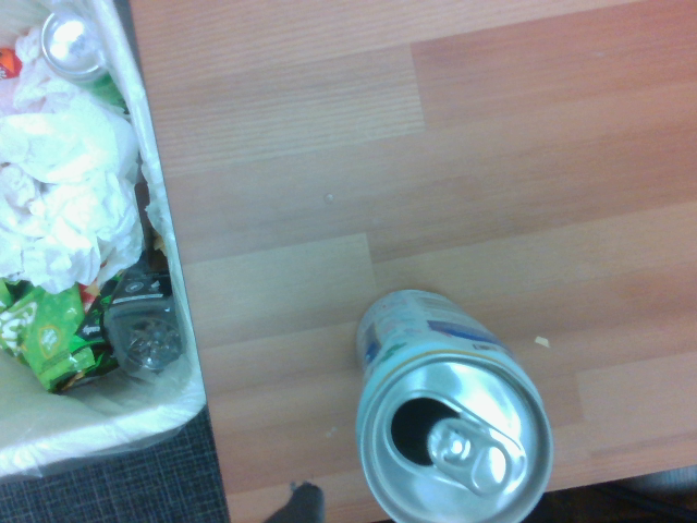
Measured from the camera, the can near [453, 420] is 18.9 centimetres away.
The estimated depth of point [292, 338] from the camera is 33.3 centimetres.
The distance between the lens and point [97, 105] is 48.9 centimetres.
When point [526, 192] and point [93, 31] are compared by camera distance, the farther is point [93, 31].
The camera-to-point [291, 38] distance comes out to 33.0 centimetres.
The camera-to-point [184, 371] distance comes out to 43.2 centimetres.
